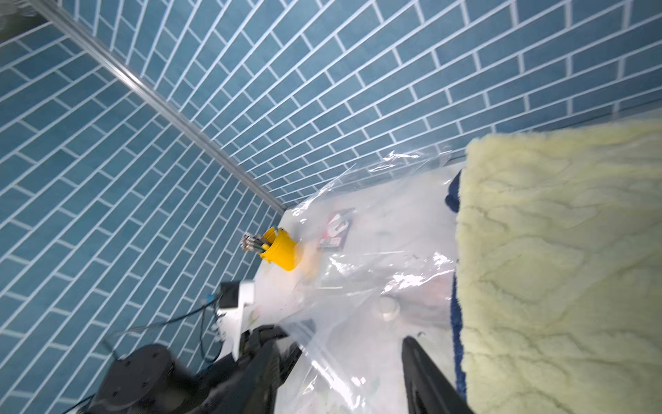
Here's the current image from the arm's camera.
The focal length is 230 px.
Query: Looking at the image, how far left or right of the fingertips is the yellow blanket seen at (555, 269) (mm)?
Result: It's 196 millimetres right.
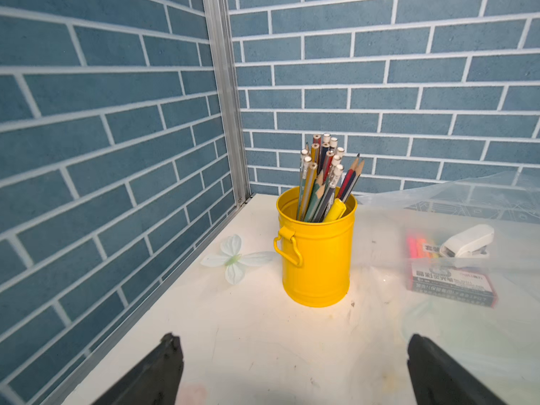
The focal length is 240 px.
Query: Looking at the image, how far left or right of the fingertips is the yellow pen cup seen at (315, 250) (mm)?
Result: It's 21 millimetres right.
